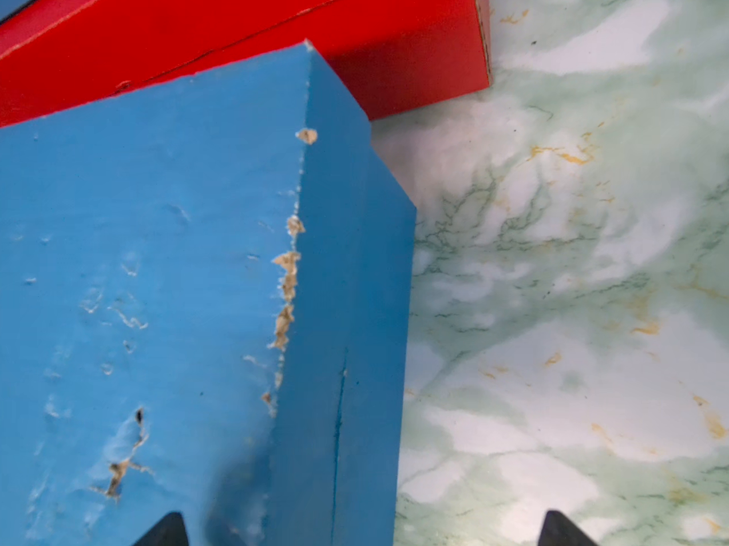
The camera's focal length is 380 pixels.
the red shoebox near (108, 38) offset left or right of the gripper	4.5 in to the left.
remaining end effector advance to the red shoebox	5.8 in.
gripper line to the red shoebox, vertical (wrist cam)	4.6 in up.
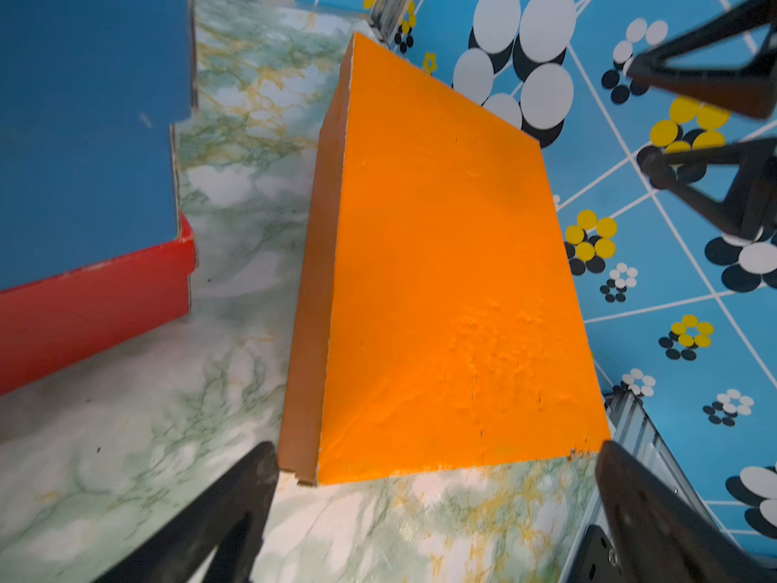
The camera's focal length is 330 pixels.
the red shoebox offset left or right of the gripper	7.4 in to the left.
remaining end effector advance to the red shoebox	2.8 in.
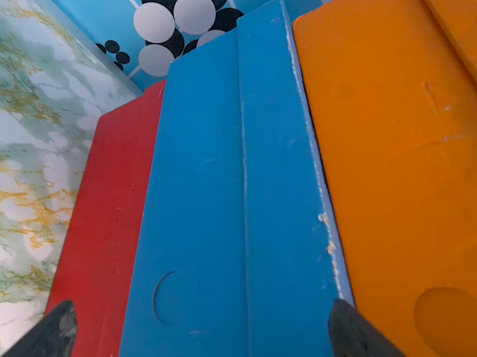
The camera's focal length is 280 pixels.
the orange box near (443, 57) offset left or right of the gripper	5.3 in to the right.
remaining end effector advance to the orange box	3.8 in.
